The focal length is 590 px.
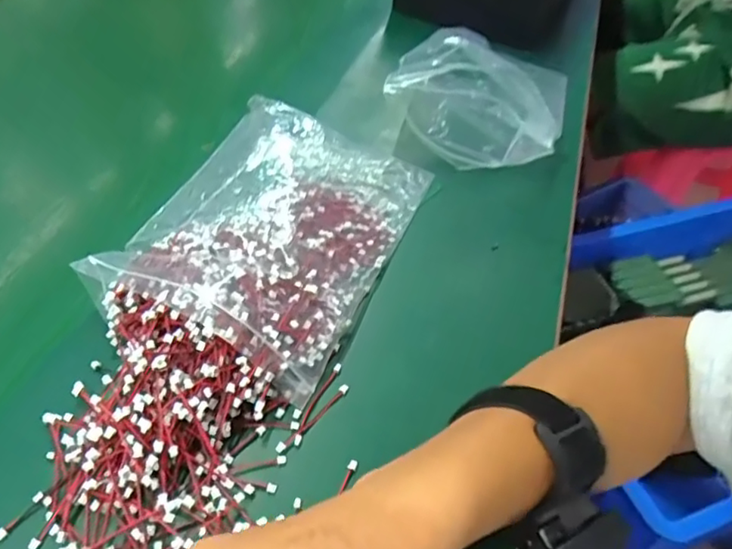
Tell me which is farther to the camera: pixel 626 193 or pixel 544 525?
pixel 626 193

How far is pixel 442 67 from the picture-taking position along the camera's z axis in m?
0.495

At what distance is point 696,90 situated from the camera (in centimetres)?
109.2

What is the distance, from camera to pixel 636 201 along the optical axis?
3.969 ft

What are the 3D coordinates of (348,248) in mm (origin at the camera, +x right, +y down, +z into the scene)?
(-13, -19, 426)

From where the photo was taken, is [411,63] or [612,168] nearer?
[411,63]

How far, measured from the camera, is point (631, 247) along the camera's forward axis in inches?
34.73

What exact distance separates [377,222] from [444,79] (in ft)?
0.490

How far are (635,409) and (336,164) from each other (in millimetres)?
304

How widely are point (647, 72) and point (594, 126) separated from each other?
14.4 cm

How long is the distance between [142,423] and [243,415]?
0.185ft

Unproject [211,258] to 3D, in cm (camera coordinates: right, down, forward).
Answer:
(-9.9, -1.0, 37.4)

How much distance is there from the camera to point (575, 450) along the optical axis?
257mm

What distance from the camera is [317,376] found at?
34.9cm

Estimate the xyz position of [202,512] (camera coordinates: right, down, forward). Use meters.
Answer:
(-0.082, 0.119, 0.293)

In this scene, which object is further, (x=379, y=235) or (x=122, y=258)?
(x=379, y=235)

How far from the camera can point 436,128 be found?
1.711 feet

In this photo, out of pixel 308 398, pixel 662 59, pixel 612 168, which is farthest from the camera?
pixel 612 168

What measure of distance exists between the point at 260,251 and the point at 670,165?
1.124 meters

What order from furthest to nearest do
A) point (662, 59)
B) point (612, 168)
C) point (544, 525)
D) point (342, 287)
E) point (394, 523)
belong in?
1. point (612, 168)
2. point (662, 59)
3. point (342, 287)
4. point (544, 525)
5. point (394, 523)

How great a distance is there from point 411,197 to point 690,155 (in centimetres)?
95.9

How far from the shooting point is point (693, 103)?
1104 millimetres

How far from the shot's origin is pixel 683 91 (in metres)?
1.100
